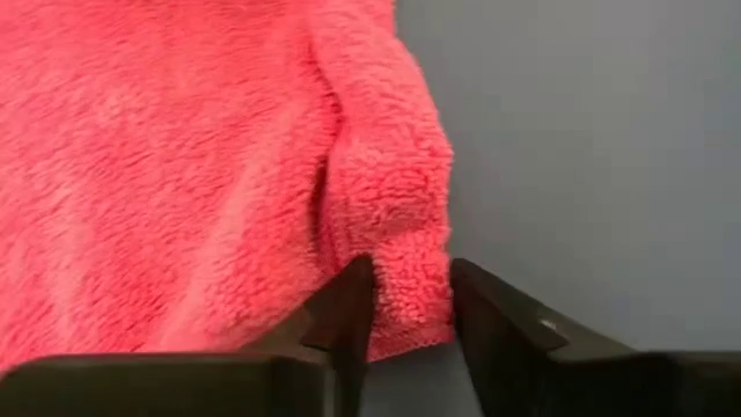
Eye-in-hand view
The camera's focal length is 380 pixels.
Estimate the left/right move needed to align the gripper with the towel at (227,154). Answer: Roughly 59 millimetres to the left.
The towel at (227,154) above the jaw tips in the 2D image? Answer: Yes.
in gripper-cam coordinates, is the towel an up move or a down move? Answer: Shift up, then it points at the towel.
